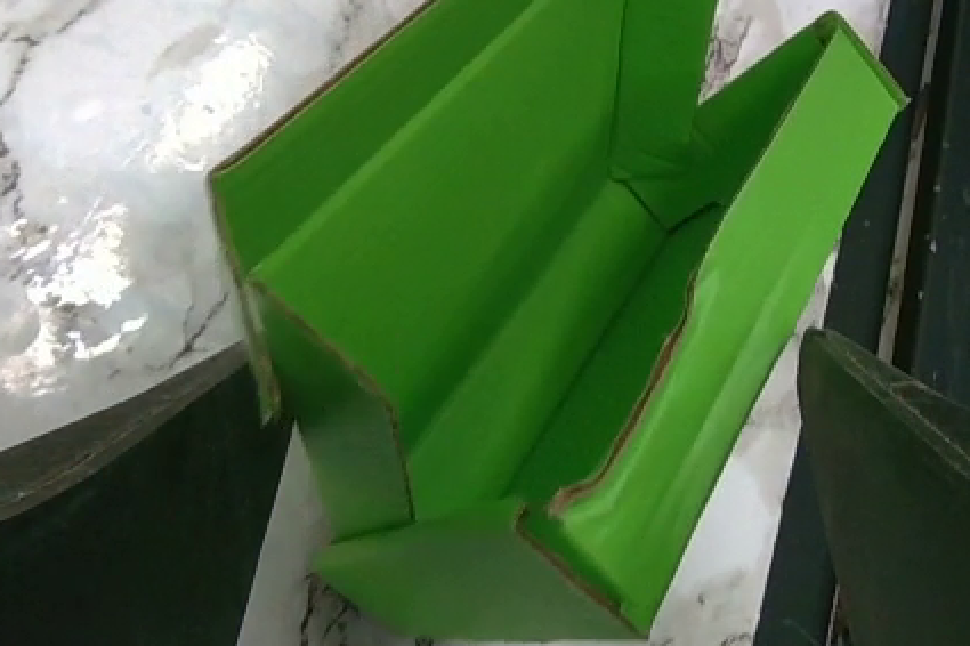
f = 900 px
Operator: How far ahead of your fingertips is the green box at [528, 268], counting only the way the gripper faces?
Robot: About 4.4 centimeters, forward only.
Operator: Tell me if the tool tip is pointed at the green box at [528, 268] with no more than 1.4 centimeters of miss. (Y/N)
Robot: N
